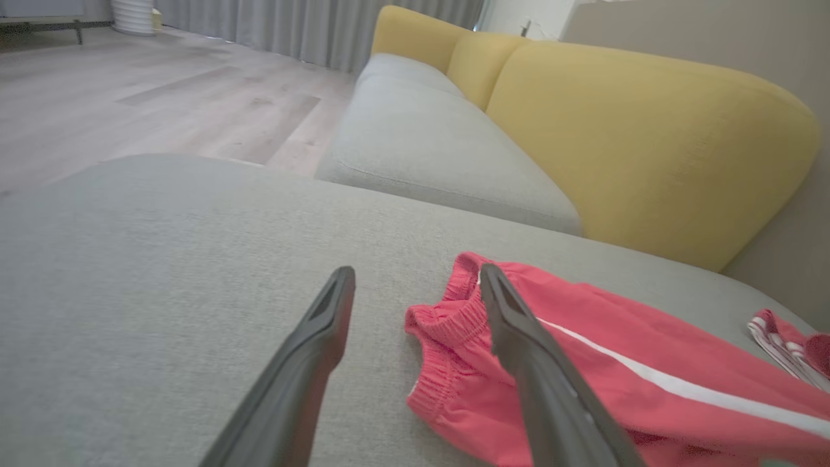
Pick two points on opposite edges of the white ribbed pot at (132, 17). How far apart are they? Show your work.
Real size ≈ 26.6 cm
Edges: (114, 17), (152, 17)
Size in pixels = 152 − 114 = 38 px
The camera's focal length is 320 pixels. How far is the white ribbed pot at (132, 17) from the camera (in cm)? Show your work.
Distance = focal length × real size ÷ size in pixels = 320 × 26.6 ÷ 38 = 224.0 cm
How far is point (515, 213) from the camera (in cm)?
61.2
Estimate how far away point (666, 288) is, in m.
0.40
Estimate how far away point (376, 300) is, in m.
0.24
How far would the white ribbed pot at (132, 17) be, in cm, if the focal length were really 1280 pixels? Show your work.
Distance = focal length × real size ÷ size in pixels = 1280 × 26.6 ÷ 38 = 896.0 cm
